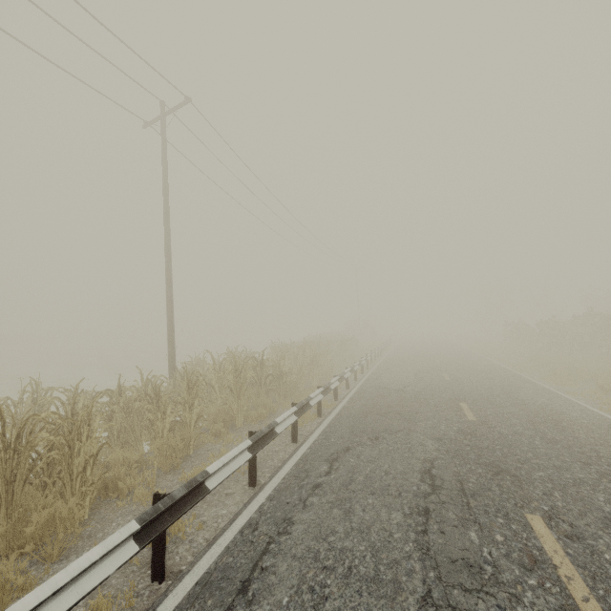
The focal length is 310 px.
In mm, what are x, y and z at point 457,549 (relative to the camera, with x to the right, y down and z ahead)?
(1682, 2695, 3375)

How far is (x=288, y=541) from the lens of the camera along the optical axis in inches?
143

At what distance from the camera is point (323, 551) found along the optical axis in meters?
3.44

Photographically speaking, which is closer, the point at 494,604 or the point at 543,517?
the point at 494,604

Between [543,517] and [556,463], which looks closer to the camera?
[543,517]

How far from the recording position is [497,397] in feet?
33.2

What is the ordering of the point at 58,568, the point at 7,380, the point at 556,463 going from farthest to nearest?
the point at 7,380, the point at 556,463, the point at 58,568

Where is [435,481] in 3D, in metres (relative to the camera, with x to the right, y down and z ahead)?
(2.06, 2.78, 4.82)

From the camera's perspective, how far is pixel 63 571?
87.8 inches

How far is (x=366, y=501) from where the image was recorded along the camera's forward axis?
436 centimetres

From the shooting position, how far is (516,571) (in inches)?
120

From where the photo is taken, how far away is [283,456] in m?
6.36

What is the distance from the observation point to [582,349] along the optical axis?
74.3 ft

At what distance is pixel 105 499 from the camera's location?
16.2 feet

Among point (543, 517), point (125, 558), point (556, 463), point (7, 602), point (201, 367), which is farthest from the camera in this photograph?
point (201, 367)

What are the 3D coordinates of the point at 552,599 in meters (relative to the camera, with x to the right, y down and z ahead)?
(2.22, 2.64, 2.75)

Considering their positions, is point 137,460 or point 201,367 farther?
point 201,367

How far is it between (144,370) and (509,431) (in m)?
22.2

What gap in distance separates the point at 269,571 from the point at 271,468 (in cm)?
271

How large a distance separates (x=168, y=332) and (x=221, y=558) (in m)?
9.74

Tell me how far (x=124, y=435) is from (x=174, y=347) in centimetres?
554
